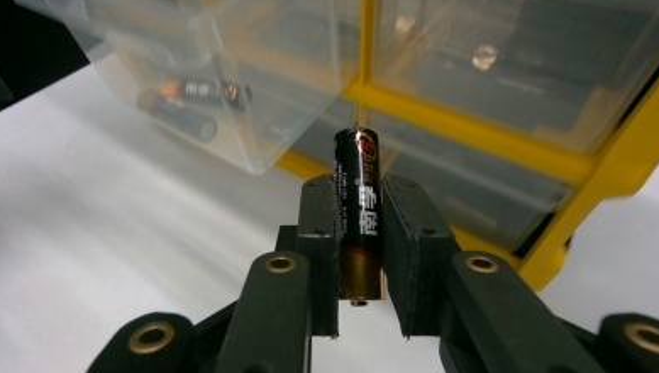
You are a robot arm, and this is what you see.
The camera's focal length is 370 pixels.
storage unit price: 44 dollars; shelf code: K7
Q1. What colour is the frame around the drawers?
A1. The frame is yellow.

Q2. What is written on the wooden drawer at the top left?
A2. That drawer is clear plastic, not wooden.

Q3. I'd like the distance from the camera to the spot located at <204, 73>. Use cm.
A3. 12.4

Q4. Is the point at <77, 119> in excess of 66 centimeters from the lens?
A4. No.

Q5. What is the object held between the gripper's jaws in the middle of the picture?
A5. It is a battery.

Q6. Is the point at <38, 48> farther from the camera than the point at <553, 29>?
A6. Yes.

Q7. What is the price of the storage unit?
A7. 44 dollars

Q8. Assess if the point at <258, 44> is at a larger distance from the camera than the point at <402, 219>.
A8. Yes.

